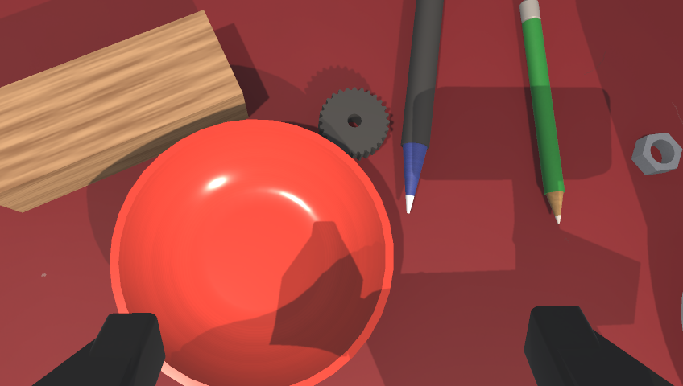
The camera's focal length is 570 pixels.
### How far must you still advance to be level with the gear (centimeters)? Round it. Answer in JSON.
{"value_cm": 14}

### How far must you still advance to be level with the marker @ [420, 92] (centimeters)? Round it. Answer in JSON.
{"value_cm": 15}

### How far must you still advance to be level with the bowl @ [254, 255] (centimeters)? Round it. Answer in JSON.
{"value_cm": 11}

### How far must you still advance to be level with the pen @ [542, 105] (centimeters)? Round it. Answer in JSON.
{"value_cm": 15}

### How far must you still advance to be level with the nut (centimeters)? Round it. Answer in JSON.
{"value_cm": 15}

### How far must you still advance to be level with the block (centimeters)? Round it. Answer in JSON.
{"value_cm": 12}

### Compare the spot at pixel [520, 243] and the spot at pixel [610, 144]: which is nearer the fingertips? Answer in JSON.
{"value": "spot at pixel [520, 243]"}

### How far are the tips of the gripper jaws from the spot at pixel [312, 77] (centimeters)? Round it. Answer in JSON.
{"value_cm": 16}

